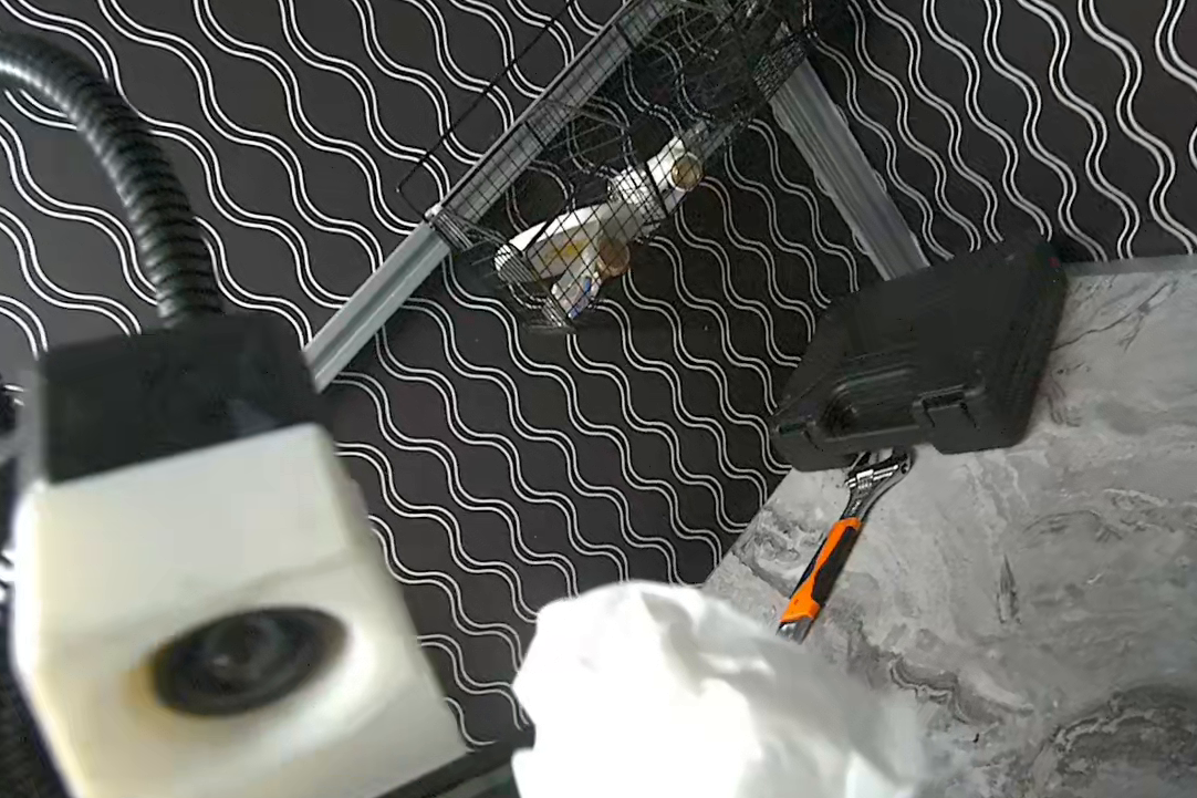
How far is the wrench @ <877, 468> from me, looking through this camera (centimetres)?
66.6 centimetres

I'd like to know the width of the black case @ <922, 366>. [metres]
0.236 metres

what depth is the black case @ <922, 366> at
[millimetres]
627 millimetres

